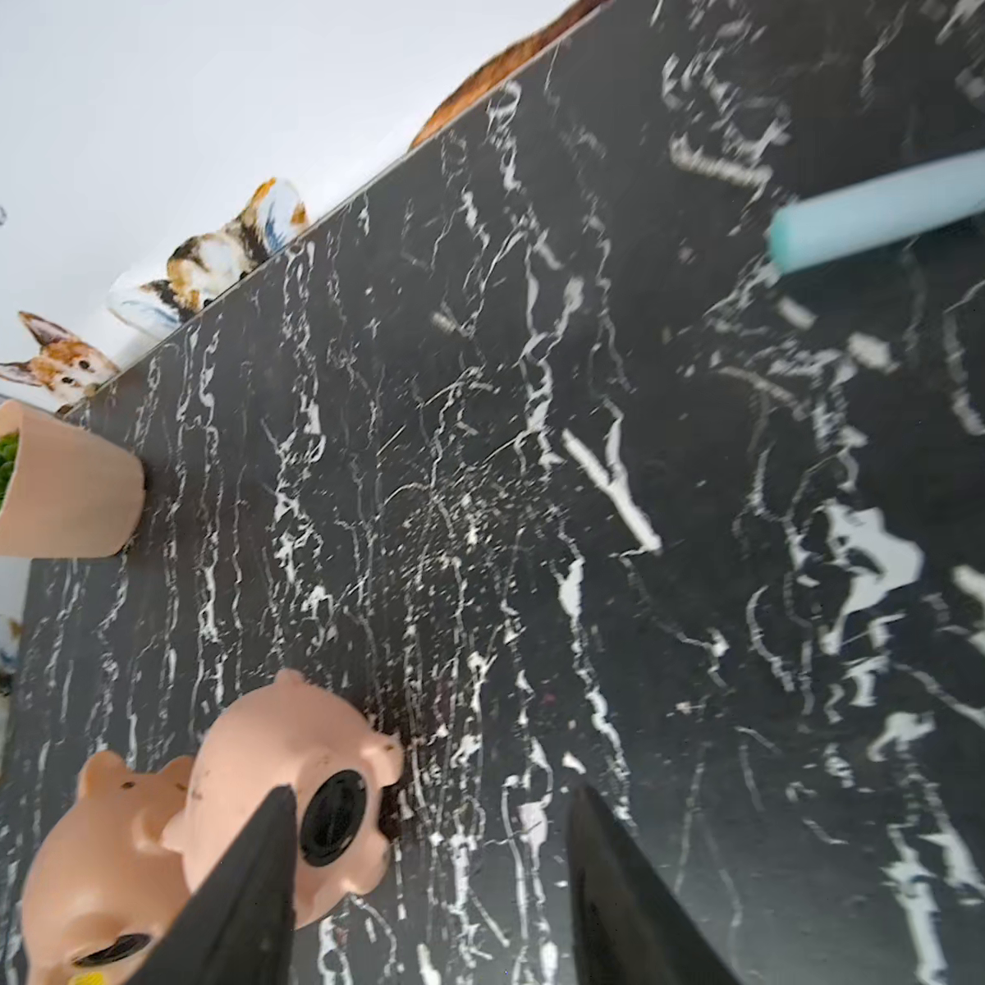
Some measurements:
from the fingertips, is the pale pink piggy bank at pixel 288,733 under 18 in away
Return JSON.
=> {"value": true}
